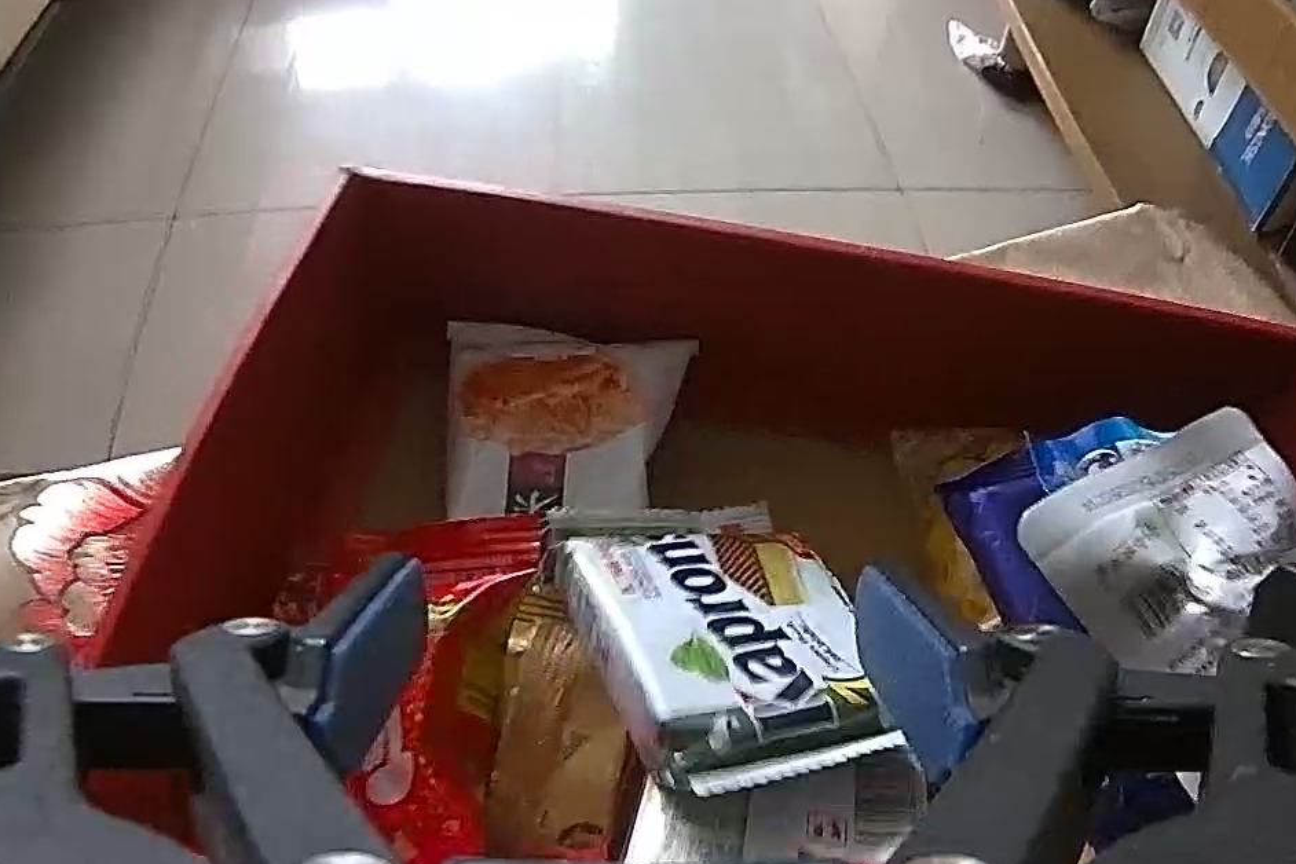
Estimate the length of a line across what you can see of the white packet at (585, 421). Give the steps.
Actual size ≈ 5.7 cm
Opposite edges: (449, 420), (668, 422)
Size in the image = sqrt((668 - 449)^2 + (422 - 420)^2) = 219 px
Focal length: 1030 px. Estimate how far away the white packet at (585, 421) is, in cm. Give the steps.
Distance = focal length * actual size / size in the image = 1030 * 5.7 / 219 = 26.8 cm
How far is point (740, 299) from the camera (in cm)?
26.9
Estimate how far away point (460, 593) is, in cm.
21.0
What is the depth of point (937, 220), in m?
0.788
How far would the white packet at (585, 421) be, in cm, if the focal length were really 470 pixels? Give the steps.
Distance = focal length * actual size / size in the image = 470 * 5.7 / 219 = 12.2 cm
